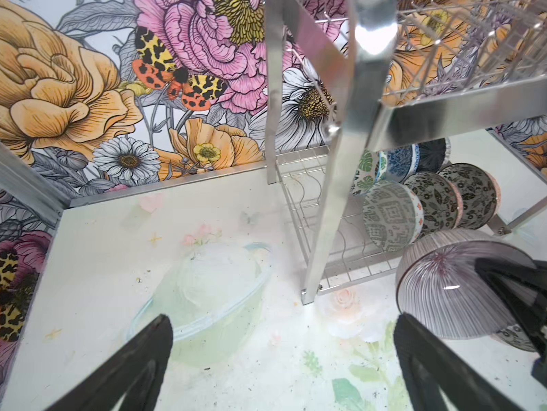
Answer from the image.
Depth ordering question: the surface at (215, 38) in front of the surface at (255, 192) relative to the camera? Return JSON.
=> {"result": true}
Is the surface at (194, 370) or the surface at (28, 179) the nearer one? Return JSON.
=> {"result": "surface at (194, 370)"}
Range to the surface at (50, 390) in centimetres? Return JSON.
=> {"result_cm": 36.5}
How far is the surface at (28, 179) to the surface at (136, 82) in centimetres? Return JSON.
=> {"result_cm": 31.3}
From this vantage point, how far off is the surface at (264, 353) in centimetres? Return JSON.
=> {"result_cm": 37.2}
